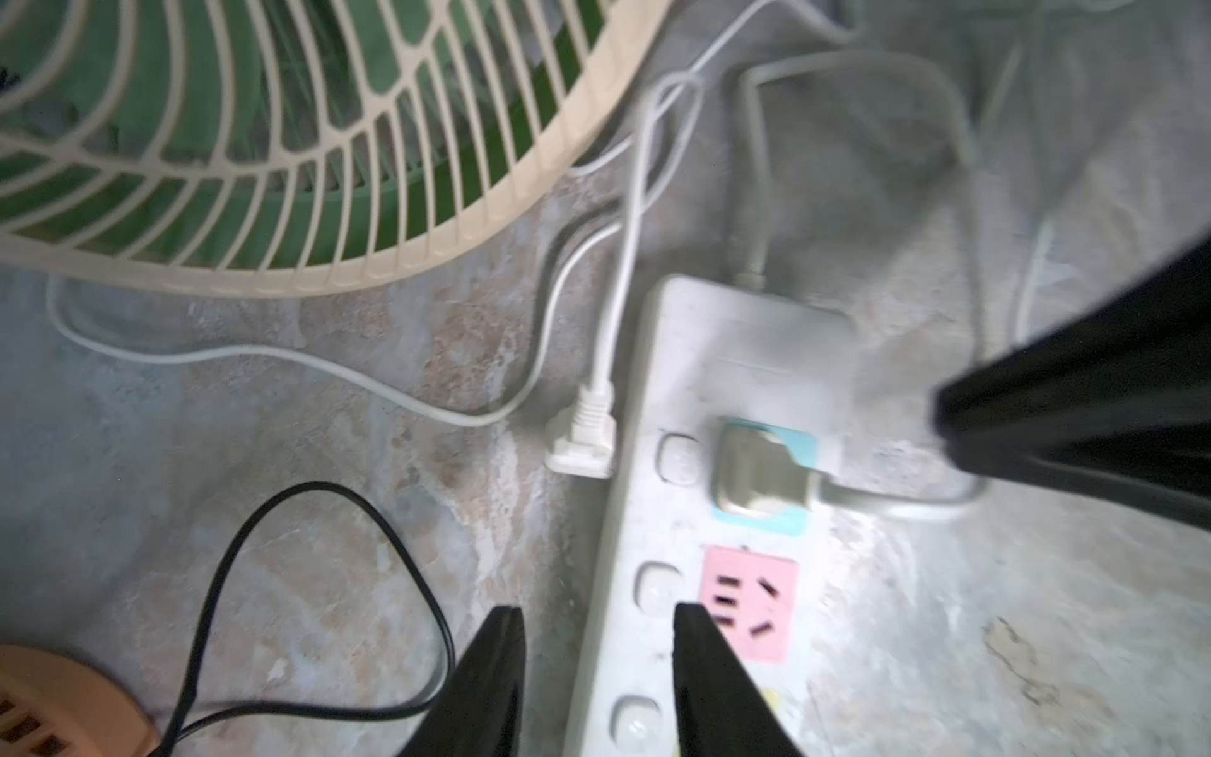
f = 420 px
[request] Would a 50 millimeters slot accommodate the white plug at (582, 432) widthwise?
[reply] yes
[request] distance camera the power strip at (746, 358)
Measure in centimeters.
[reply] 14.7
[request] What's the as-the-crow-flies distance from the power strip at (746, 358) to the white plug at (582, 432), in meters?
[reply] 0.062
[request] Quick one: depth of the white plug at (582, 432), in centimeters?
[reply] 14.8
